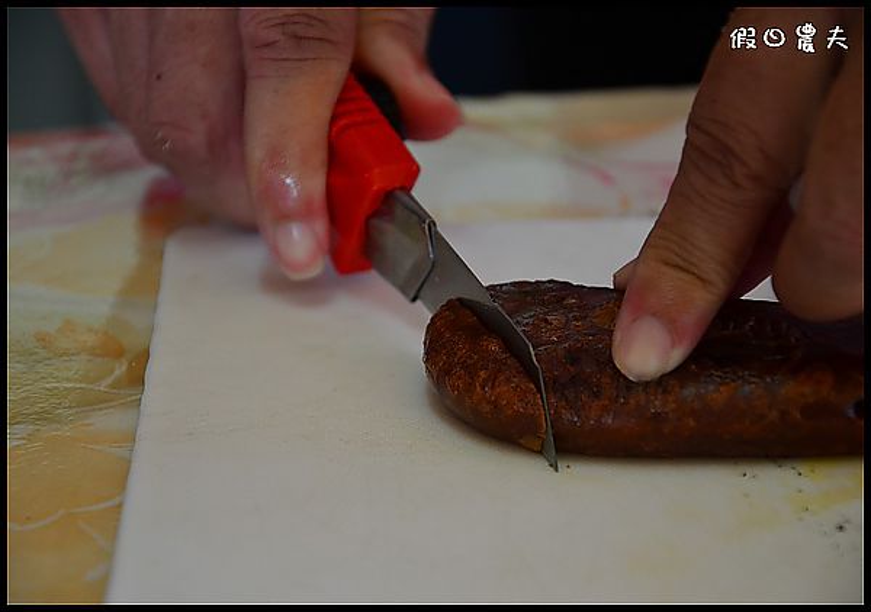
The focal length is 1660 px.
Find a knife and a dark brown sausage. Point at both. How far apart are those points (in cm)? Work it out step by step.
Knife: at (402, 224), depth ≈ 36.5 cm
Dark brown sausage: at (664, 412), depth ≈ 30.8 cm
Difference in the image plane ≈ 6.2 cm
Depth difference = 36.5 − 30.8 = 5.7 cm
Straight-line distance = √(difference in the image plane² + depth difference²) = √(6.2² + 5.7²) = 8.4 cm
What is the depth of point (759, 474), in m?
0.31
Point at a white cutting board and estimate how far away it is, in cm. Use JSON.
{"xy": [404, 474], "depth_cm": 30.7}
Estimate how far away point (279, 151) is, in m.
0.37
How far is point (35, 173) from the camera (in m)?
0.46
